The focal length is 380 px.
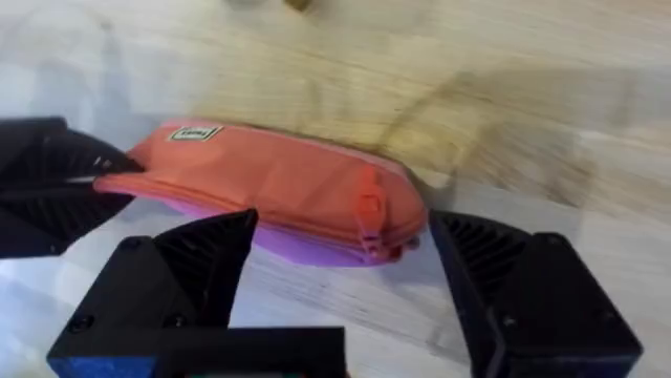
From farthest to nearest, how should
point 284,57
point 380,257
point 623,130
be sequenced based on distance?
point 284,57 > point 623,130 > point 380,257

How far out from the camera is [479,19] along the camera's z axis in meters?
0.260

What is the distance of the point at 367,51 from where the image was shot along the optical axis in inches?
11.12

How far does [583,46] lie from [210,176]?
0.824 ft

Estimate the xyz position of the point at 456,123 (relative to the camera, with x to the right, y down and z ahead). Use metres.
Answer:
(0.082, -0.043, 0.272)

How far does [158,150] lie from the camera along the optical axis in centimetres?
27.1

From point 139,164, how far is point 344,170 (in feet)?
0.471

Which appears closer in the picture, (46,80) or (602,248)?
(602,248)

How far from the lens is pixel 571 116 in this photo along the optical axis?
25.2cm

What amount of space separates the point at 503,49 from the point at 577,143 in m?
0.079

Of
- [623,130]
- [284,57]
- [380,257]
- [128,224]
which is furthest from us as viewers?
[128,224]

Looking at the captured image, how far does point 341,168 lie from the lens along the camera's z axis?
250mm

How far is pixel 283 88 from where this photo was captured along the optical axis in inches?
11.97

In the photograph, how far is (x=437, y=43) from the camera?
26.9 centimetres

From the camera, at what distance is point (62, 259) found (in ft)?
1.289

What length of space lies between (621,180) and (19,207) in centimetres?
38.1

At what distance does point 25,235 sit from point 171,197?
96mm

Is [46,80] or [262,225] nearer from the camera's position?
[262,225]

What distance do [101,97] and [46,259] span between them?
18.6 centimetres

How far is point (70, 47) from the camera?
0.357 metres

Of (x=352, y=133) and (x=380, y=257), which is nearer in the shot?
(x=380, y=257)

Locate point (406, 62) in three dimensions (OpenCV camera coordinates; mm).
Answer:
(47, -87, 276)

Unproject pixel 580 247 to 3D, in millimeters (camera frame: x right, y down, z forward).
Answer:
(164, 44, 261)
